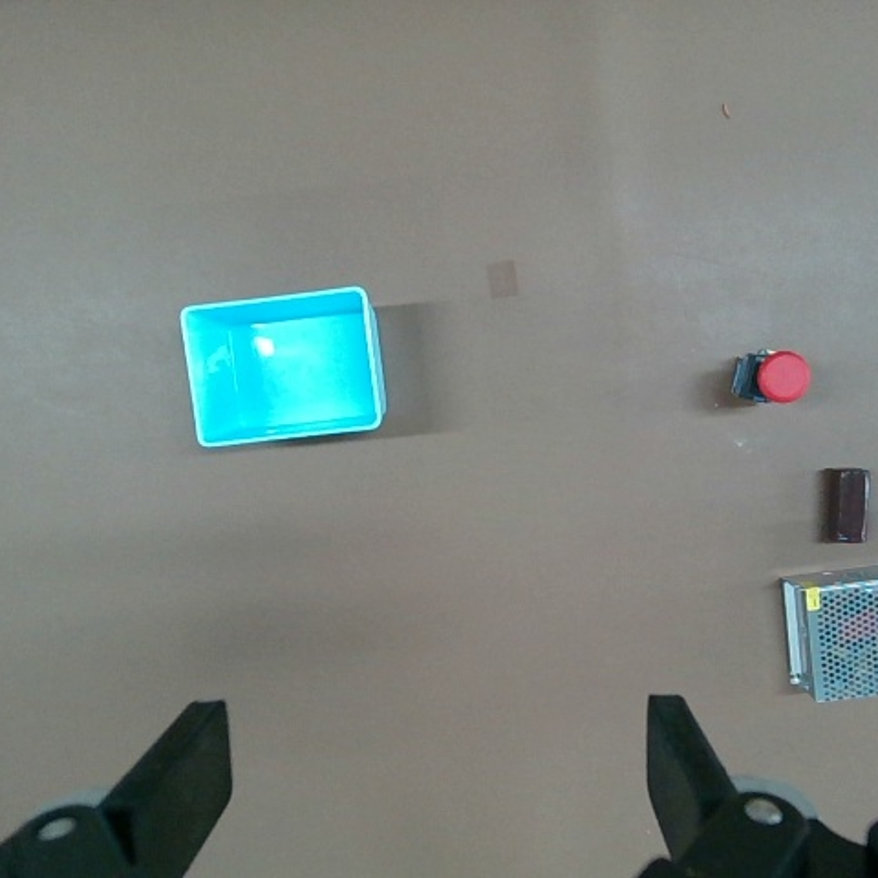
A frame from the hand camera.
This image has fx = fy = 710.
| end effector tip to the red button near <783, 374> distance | 444 mm |
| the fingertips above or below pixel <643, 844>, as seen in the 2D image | above |
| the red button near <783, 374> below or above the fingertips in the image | above |
